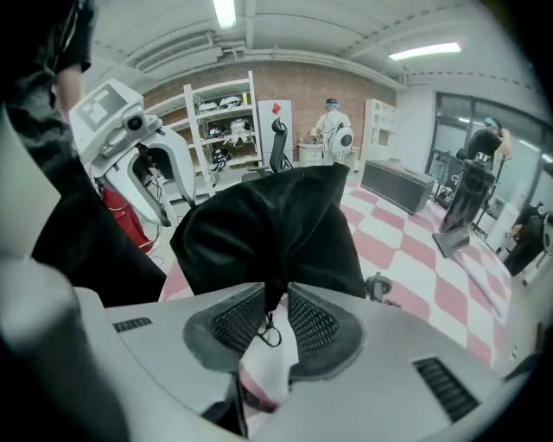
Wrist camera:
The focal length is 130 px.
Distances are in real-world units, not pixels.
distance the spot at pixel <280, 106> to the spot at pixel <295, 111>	0.76 m
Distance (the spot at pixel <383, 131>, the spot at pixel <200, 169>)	4.27 m
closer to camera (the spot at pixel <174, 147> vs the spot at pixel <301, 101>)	the spot at pixel <174, 147>
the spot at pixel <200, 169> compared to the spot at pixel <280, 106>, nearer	the spot at pixel <280, 106>
